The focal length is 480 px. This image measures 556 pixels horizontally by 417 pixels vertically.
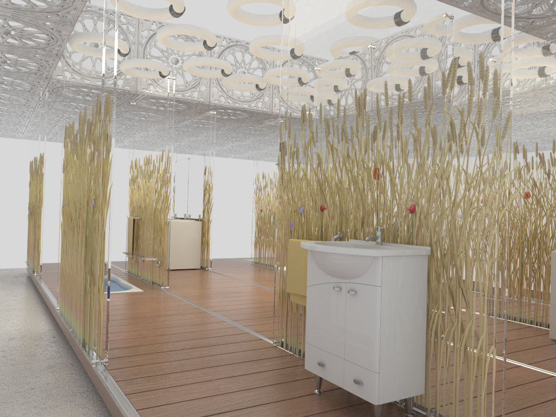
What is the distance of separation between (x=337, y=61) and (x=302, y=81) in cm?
39

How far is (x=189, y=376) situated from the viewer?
2.84 metres

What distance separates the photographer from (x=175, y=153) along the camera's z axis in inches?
366

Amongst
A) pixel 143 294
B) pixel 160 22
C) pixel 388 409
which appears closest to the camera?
pixel 388 409

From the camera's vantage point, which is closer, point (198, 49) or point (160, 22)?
point (198, 49)

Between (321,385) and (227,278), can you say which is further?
(227,278)

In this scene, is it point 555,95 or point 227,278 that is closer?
point 555,95

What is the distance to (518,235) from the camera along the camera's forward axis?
458 centimetres

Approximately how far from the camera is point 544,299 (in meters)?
4.35

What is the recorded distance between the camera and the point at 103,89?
2958 millimetres

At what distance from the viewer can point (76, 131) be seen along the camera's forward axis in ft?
12.3

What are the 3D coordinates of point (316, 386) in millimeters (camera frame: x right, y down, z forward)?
(213, 977, 2637)

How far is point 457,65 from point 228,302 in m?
3.66

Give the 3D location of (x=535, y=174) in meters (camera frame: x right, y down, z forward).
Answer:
(2.38, -0.32, 4.45)

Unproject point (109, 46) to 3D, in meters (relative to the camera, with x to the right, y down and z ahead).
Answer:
(-1.09, -1.05, 3.12)

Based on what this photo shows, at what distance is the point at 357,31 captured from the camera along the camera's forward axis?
2827mm

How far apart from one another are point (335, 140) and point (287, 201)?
654 mm

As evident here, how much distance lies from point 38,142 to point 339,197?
538 cm

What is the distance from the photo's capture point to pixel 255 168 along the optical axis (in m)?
9.14

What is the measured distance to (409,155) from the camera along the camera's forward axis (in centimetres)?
245

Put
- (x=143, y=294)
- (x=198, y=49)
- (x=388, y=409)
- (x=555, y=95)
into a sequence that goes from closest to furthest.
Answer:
(x=388, y=409) < (x=555, y=95) < (x=143, y=294) < (x=198, y=49)

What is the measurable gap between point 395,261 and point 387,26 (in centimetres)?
129

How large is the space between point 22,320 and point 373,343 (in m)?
4.02
